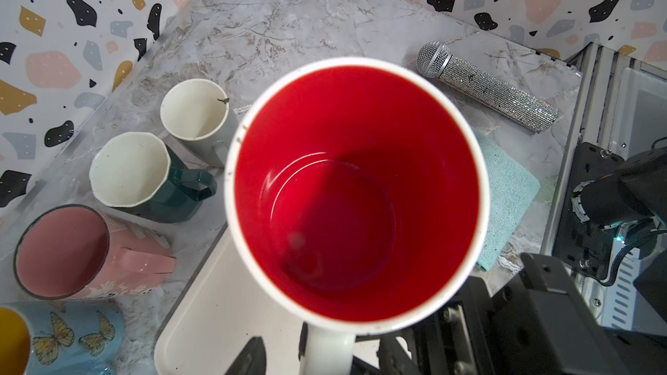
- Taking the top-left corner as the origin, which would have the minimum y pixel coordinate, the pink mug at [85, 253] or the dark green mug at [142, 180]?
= the dark green mug
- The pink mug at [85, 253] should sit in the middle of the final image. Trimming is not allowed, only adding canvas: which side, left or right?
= left
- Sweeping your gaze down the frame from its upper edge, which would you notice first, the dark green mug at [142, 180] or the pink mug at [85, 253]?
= the dark green mug
